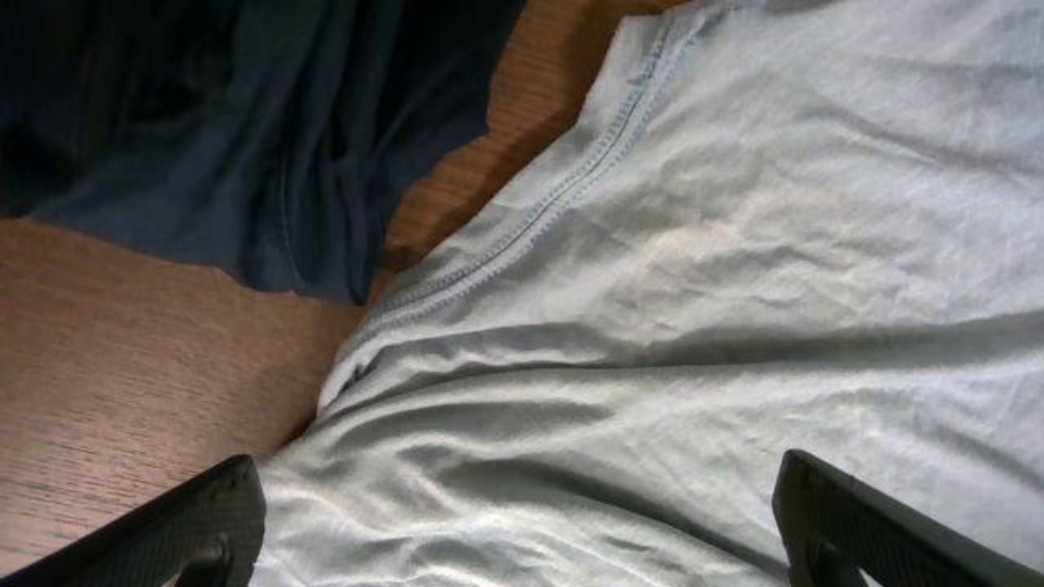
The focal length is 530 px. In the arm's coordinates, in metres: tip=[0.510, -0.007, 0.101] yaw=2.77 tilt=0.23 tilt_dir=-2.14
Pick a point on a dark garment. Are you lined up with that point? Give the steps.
Dark garment: at (225, 127)
Going straight down, the gripper lands at: (508, 321)
Offset right in the image ≈ -0.077 m
Offset up in the image ≈ 0.065 m
Image right, in the arm's axes = (cos(yaw), sin(yaw)) = (cos(2.77), sin(2.77)) = (-0.932, 0.363)
Image up, in the arm's axes = (-sin(yaw), cos(yaw)) = (-0.363, -0.932)
Move = offset right · image right + offset up · image up = -0.077 · (-0.932, 0.363) + 0.065 · (-0.363, -0.932) = (0.048, -0.089) m
New position = tip + move = (0.510, -0.007) + (0.048, -0.089) = (0.558, -0.096) m
Length of the move = √(0.048² + (-0.089)²) = 0.101 m
Lined up (within 0.02 m)? 0.101 ≥ 0.02, so no
